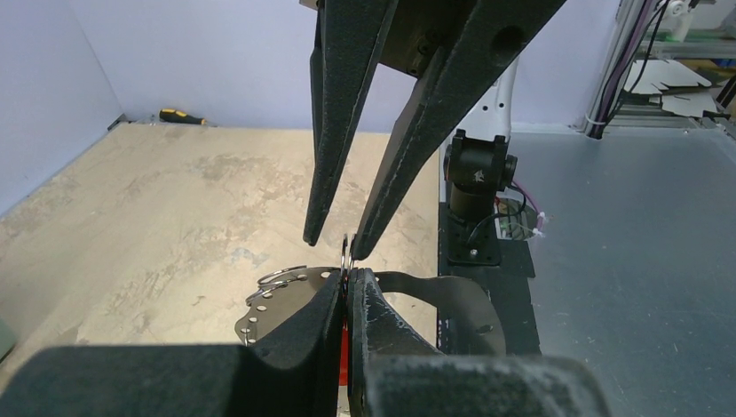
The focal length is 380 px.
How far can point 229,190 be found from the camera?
0.66 meters

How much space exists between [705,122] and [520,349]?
2.311 ft

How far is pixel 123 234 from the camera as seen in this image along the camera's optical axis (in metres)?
0.59

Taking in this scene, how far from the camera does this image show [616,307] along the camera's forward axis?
1.493ft

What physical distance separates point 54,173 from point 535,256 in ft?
2.83

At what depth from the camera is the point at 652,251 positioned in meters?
0.52

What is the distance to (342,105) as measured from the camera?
10.7 centimetres

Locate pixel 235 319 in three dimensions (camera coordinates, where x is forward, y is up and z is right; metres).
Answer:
(0.467, -0.135, -0.162)

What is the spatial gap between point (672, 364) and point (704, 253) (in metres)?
0.20

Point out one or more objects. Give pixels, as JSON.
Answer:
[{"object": "silver perforated plate", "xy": [273, 301]}]

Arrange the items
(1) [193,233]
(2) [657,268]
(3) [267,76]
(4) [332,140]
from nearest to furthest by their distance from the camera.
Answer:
1. (4) [332,140]
2. (2) [657,268]
3. (1) [193,233]
4. (3) [267,76]

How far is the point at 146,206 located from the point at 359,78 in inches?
25.54

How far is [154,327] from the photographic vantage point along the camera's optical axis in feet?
1.52

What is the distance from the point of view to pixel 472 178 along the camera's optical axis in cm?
48.6

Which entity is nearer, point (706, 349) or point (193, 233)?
point (706, 349)

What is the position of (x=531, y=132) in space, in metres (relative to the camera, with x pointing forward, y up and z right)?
(0.757, 0.152, 0.325)

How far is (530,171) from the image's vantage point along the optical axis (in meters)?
0.66
